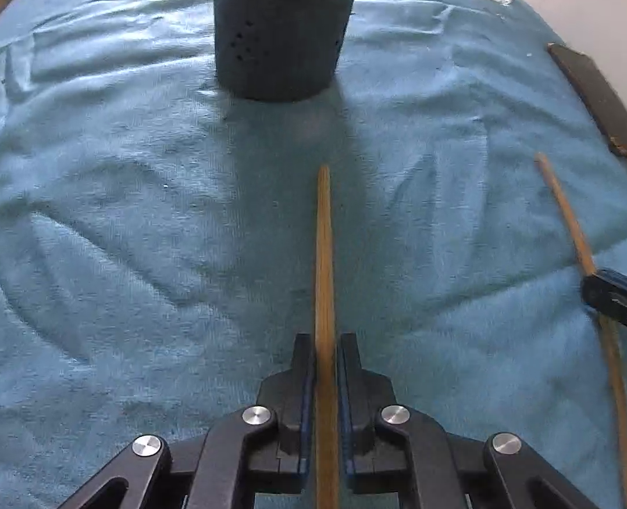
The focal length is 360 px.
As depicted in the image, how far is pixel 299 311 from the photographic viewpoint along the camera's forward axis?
0.142m

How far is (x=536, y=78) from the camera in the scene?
25.1 centimetres

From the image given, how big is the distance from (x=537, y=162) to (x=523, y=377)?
0.474 ft

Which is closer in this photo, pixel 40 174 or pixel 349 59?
pixel 40 174

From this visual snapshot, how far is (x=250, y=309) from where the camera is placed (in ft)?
0.459

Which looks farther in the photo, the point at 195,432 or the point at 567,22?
the point at 567,22

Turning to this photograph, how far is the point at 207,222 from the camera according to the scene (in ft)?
0.503

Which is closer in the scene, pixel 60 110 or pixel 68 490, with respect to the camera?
pixel 68 490

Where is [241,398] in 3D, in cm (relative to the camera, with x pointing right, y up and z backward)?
(-2.7, -5.4, -12.5)

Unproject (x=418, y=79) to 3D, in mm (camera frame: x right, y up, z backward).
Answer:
(71, 120, -216)

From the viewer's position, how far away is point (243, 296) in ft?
0.466

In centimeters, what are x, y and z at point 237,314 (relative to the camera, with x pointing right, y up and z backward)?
(-3.0, -2.4, -13.9)

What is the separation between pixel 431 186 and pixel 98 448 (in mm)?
197

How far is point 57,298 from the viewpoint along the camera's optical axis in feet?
0.422

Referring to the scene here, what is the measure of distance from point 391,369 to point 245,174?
11.0cm

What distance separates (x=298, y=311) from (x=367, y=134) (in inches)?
4.13

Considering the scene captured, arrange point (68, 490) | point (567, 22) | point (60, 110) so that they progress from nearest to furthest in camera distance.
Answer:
point (68, 490)
point (60, 110)
point (567, 22)

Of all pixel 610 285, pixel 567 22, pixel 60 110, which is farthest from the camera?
pixel 567 22

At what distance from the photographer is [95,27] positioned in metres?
0.211

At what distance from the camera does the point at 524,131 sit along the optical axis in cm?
21.2

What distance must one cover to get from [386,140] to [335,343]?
11.4 cm

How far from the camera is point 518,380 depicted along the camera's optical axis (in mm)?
138

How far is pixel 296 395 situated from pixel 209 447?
28 mm
